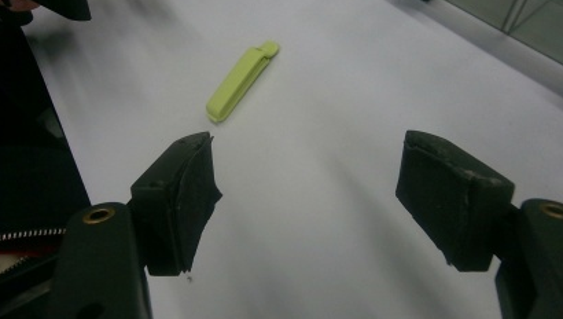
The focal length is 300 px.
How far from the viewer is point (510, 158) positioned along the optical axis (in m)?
0.138

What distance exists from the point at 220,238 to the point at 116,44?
211 millimetres

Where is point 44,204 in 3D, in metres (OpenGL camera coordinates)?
(-0.177, -0.033, -0.223)

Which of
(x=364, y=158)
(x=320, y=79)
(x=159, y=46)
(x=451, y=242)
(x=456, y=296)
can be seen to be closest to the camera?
(x=451, y=242)

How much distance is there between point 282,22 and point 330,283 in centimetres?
17.5

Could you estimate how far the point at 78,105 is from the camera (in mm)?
257

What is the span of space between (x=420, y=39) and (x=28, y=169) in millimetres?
313

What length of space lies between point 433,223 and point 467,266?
1.3cm

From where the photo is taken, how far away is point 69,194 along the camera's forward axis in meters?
0.232

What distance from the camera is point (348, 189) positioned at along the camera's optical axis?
0.159 metres

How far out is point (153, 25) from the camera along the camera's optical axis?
0.262 m

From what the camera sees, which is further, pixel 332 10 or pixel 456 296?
pixel 332 10

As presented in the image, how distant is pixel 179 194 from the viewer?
0.236ft

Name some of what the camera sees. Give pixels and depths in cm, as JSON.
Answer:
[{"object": "clip", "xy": [239, 81], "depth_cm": 19.3}]

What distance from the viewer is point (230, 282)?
6.39 inches

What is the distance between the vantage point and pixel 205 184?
9.0cm

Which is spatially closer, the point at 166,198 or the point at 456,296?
the point at 166,198

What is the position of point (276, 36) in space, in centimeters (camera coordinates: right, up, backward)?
(-0.3, 8.8, -21.2)
